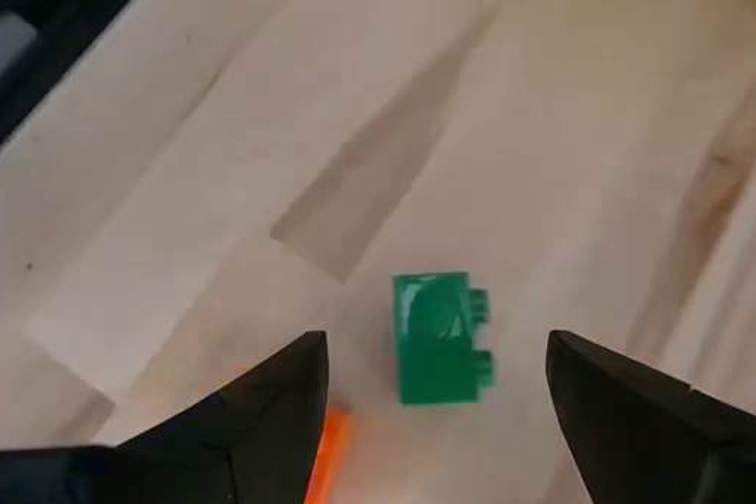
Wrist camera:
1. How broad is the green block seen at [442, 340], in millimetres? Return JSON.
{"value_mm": 21}
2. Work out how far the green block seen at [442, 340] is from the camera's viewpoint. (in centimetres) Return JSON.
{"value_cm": 12.2}
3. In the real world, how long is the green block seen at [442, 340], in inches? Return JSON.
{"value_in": 1.3}
